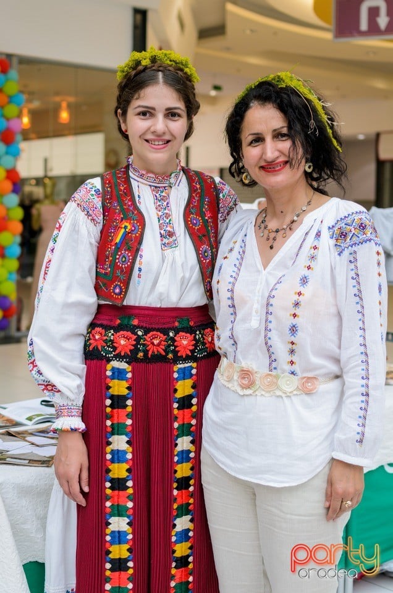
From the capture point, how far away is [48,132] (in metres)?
7.97

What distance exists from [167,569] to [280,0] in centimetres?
940

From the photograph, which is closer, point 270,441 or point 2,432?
point 270,441

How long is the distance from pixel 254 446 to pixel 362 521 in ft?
3.42

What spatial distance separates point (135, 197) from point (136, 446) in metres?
0.68

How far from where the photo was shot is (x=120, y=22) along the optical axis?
7328 mm

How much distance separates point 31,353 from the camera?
1764 mm

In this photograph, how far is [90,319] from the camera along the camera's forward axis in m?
1.80

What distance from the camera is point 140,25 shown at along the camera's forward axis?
7484 millimetres

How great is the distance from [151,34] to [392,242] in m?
3.74

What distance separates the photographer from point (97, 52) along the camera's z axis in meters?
7.29

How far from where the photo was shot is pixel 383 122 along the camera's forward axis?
54.4ft

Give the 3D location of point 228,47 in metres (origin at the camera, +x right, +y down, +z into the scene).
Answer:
(0.55, -4.33, 11.63)

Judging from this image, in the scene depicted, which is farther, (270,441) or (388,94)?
(388,94)

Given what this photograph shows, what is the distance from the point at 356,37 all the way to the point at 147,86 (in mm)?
3701

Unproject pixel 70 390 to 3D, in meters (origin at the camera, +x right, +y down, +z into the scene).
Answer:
(-0.33, 0.25, 1.74)

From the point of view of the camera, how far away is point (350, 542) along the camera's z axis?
2.40 metres

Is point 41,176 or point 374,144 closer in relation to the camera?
point 41,176

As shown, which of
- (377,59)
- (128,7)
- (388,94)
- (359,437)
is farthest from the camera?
(388,94)

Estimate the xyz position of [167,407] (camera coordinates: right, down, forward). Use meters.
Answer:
(-0.08, 0.30, 1.80)

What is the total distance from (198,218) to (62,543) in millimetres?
980

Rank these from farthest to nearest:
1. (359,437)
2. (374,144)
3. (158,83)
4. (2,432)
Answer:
(374,144) → (2,432) → (158,83) → (359,437)

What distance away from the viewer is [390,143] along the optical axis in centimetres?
1731
